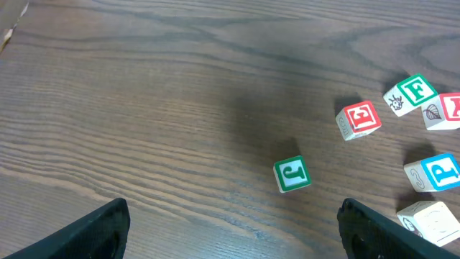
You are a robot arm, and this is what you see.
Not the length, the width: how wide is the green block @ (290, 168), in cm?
3.2 cm
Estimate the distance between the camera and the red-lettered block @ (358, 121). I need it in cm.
24.0 cm
